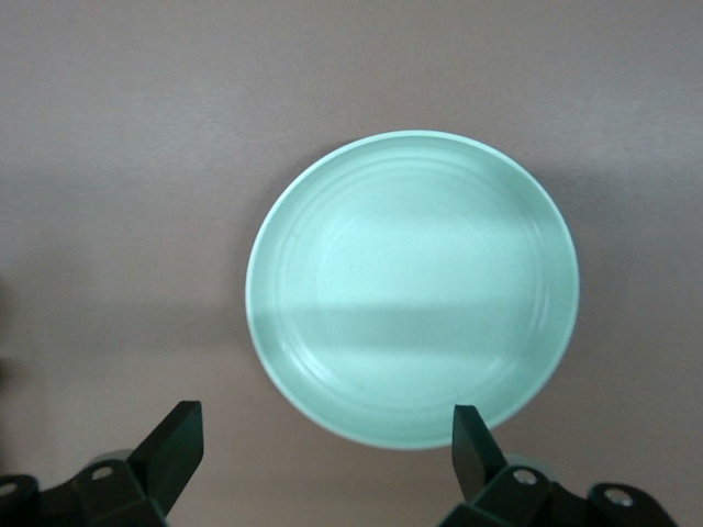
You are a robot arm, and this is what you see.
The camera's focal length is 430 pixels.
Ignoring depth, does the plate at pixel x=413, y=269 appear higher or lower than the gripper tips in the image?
In the image, the plate at pixel x=413, y=269 appears higher than the gripper tips.
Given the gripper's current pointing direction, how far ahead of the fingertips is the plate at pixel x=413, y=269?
About 11.7 cm, forward only.
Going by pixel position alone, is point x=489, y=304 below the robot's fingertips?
No.
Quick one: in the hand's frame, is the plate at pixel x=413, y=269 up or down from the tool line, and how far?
The gripper's vertical error to the plate at pixel x=413, y=269, expressed in its own frame, is 5.1 cm up.
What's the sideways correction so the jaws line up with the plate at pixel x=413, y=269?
4.8 cm right to line up with the plate at pixel x=413, y=269.
